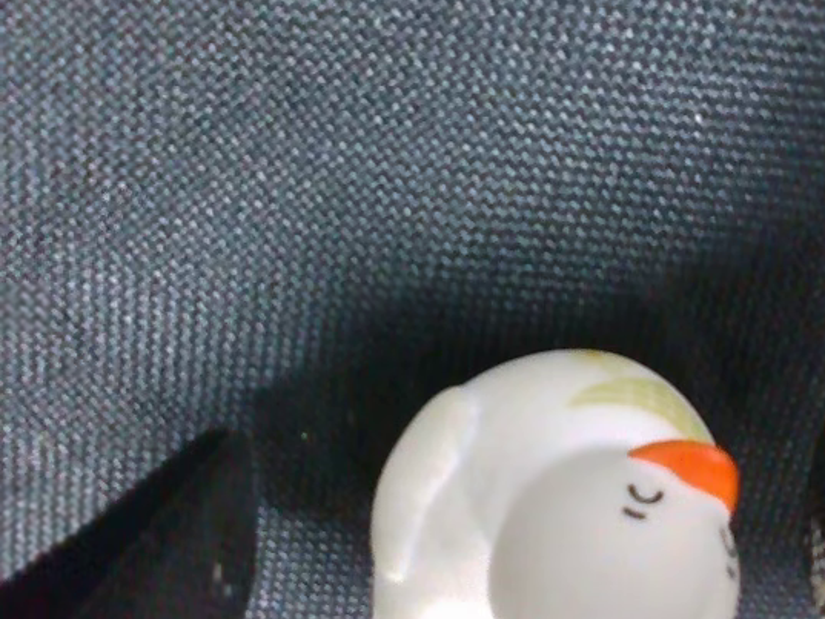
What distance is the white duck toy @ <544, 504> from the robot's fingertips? 2.2 centimetres
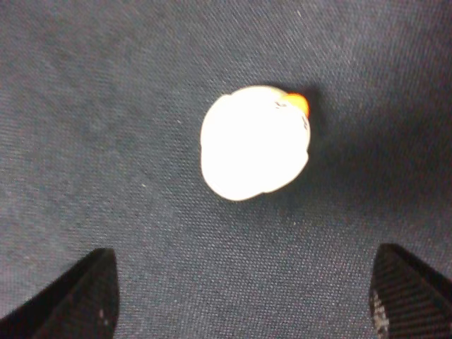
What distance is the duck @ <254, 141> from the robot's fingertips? 5.5 centimetres
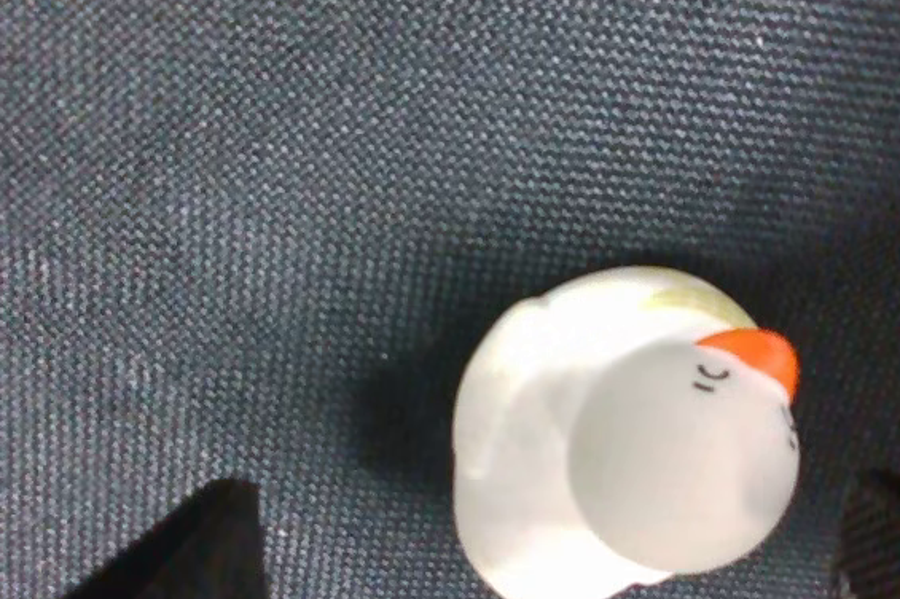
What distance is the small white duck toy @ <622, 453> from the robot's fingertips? 1.9 centimetres
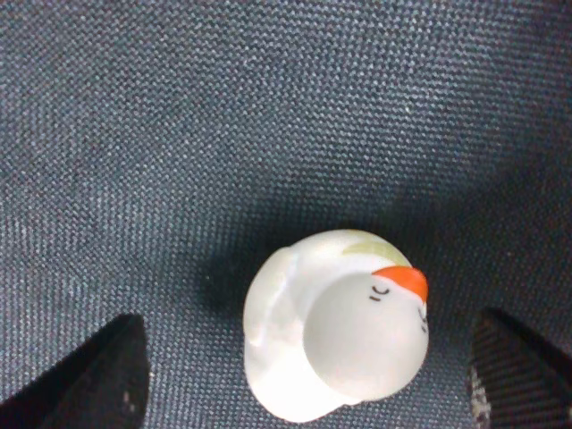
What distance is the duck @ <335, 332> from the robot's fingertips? 1.2 centimetres
